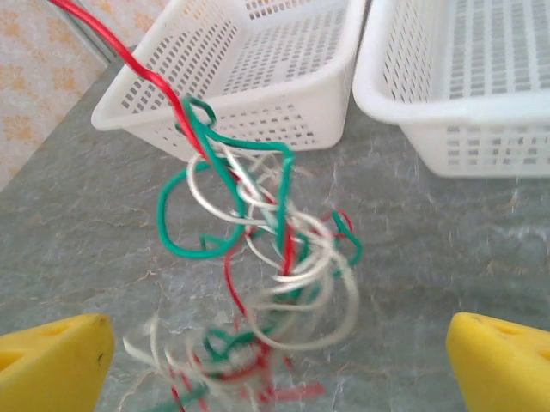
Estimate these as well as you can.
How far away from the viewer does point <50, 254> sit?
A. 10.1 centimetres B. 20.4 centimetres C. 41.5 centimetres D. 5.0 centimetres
C
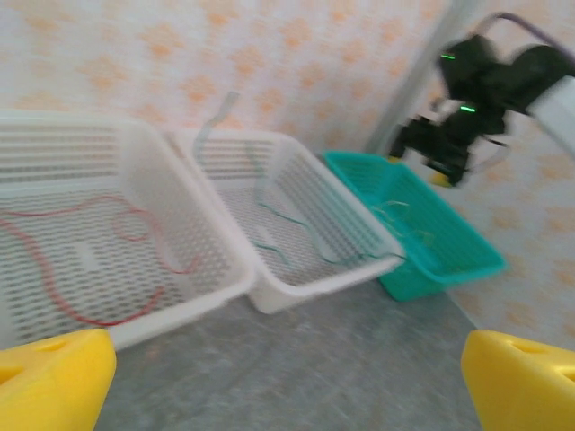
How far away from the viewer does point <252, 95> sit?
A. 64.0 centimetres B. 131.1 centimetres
A
